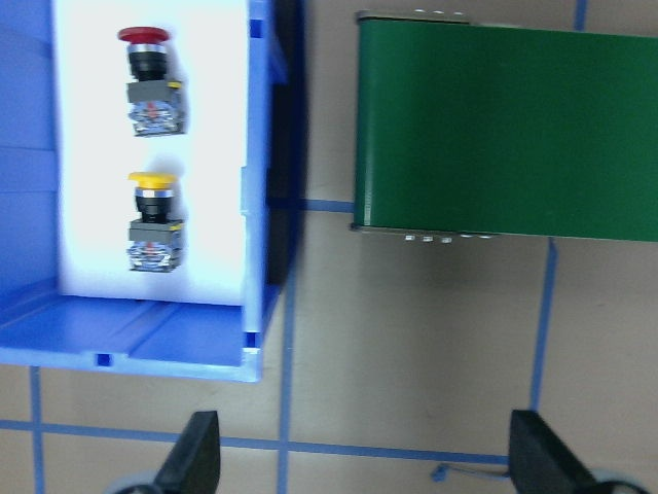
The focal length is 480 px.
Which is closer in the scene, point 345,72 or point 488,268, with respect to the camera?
point 345,72

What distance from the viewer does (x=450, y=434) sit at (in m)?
0.470

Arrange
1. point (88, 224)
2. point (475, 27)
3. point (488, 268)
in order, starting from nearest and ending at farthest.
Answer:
1. point (475, 27)
2. point (88, 224)
3. point (488, 268)

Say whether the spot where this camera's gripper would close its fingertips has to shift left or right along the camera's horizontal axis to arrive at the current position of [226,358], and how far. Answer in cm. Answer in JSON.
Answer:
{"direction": "left", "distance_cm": 8.4}

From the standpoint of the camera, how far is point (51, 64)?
380mm

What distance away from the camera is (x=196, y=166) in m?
0.395

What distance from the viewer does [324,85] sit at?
0.415 m

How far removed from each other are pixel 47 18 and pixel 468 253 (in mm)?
401

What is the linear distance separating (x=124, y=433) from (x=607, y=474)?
48.3cm

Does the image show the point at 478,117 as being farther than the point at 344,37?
No

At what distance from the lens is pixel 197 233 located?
15.89 inches

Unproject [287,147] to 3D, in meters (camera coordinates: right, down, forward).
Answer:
(-0.039, -0.090, 0.423)

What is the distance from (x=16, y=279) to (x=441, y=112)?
33.9 centimetres

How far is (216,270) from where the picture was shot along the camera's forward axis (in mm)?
408

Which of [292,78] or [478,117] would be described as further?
[292,78]

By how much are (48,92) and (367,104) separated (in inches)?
9.99

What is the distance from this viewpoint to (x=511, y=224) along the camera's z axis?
36.6cm

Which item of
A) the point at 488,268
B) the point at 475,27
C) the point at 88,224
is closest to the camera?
the point at 475,27

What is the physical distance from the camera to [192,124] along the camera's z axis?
38.9 cm

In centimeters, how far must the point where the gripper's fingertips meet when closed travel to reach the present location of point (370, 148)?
23.7

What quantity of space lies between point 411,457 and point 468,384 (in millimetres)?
92

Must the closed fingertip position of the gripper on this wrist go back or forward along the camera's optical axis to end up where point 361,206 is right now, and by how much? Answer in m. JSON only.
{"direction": "forward", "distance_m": 0.205}

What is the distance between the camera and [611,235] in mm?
367

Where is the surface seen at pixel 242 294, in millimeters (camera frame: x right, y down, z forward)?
(-77, 39, 410)

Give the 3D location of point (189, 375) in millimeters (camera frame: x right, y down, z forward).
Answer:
(-94, 84, 316)

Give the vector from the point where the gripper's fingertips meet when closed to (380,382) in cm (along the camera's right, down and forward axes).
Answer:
(3.5, 7.1, 30.1)

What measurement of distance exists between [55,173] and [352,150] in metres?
0.249
